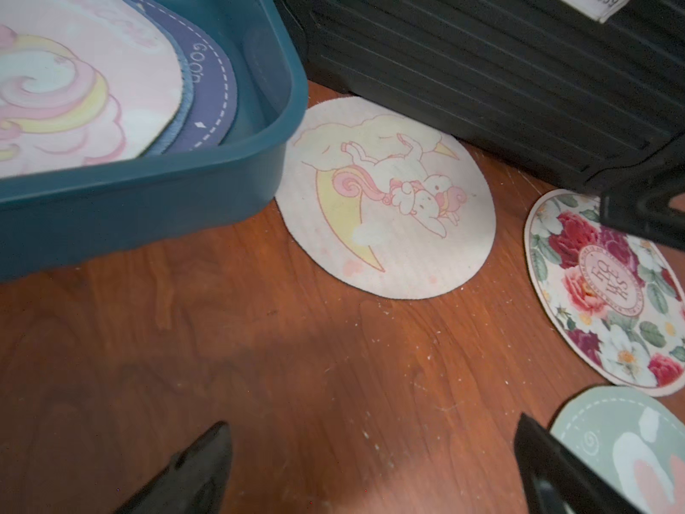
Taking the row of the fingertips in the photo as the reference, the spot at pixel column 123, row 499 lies below it.
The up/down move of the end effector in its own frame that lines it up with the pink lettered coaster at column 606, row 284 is 4 centimetres down.
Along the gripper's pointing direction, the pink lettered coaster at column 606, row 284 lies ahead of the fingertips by 15 centimetres.
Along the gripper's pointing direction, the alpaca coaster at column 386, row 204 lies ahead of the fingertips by 15 centimetres.
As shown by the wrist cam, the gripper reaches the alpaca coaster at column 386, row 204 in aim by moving up.
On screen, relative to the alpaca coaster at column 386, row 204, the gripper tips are lower.
